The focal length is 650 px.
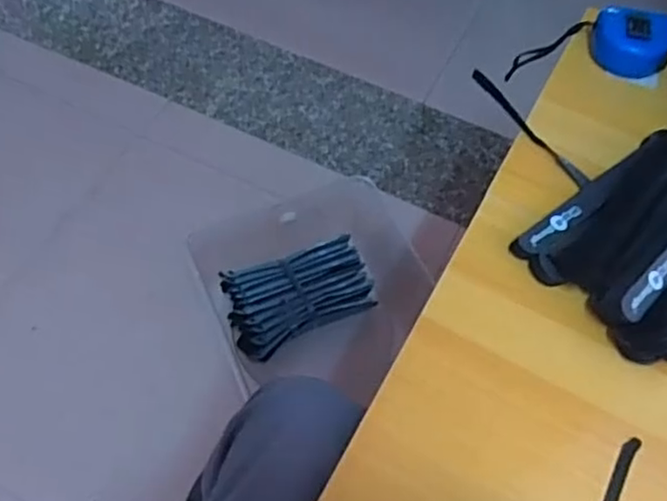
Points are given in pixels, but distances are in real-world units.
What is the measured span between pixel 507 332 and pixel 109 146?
0.929m

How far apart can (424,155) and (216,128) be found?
1.285ft

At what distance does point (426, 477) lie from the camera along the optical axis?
404mm

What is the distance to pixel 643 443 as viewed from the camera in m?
0.426

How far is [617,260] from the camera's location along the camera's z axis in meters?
0.464

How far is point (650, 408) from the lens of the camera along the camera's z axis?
1.452 ft

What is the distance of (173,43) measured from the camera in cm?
133.2

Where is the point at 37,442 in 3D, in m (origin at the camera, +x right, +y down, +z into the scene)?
(-0.402, 0.261, 0.879)

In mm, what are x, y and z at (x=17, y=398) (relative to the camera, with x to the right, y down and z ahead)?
(-441, 206, 903)

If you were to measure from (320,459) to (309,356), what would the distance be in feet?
1.877

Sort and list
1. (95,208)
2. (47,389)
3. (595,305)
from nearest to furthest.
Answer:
(595,305) → (47,389) → (95,208)

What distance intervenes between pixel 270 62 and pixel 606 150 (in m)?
0.890

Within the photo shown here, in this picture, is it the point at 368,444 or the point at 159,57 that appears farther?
the point at 159,57

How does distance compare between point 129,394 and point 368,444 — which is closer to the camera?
point 368,444

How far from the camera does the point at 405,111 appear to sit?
127.7cm

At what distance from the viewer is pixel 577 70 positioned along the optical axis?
2.064ft

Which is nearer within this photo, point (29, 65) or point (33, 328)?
point (33, 328)

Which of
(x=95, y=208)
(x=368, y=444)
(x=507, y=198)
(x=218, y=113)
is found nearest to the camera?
(x=368, y=444)

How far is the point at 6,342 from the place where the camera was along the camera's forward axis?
0.952 meters

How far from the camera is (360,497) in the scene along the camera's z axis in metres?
0.394

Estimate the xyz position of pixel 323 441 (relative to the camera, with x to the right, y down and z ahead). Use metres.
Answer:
(-0.007, 0.131, 0.448)

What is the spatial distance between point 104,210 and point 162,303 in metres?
0.229

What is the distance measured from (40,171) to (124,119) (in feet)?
0.589
